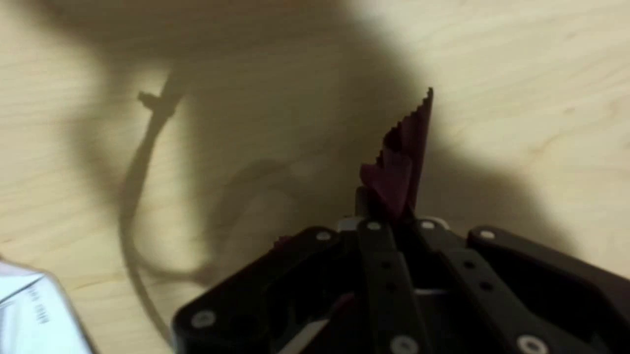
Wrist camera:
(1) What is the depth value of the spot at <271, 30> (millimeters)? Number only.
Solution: 185
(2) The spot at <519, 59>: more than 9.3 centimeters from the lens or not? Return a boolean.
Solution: true
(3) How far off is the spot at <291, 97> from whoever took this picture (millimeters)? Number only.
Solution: 191
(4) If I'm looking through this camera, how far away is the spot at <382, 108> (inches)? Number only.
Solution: 7.6
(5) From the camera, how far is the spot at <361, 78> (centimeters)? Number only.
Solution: 19.0
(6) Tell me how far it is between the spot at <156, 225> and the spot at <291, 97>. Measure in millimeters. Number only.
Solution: 104
